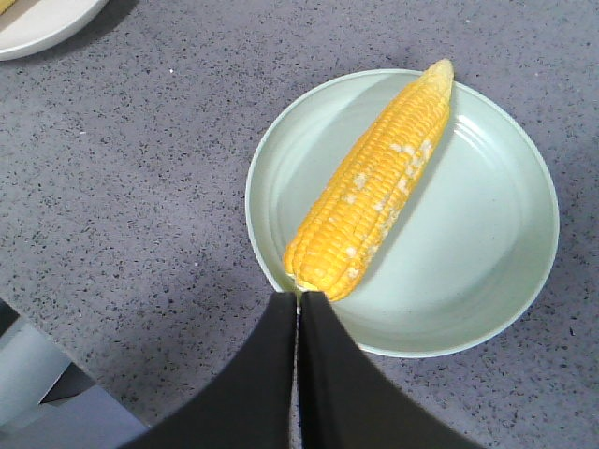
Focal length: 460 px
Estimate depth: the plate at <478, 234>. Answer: Maybe 11.9 in.
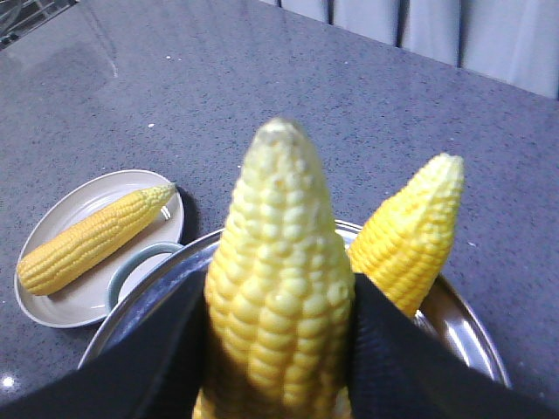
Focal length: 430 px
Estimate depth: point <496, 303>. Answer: Maybe 13.4 in.
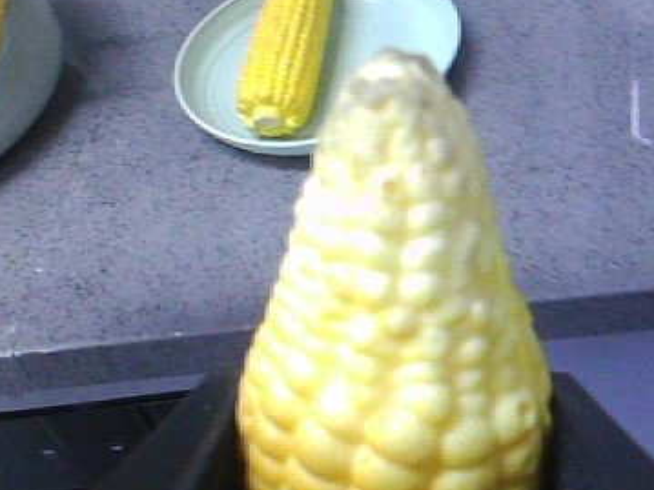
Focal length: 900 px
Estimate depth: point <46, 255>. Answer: Maybe 22.0 in.
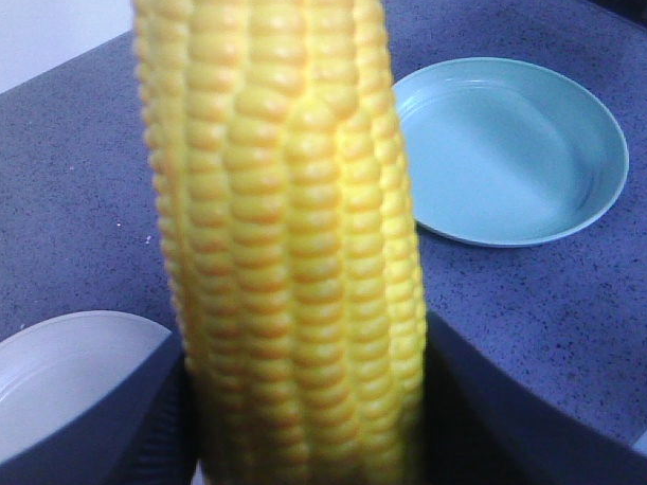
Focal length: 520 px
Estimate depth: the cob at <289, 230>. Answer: Maybe 3.2 in.
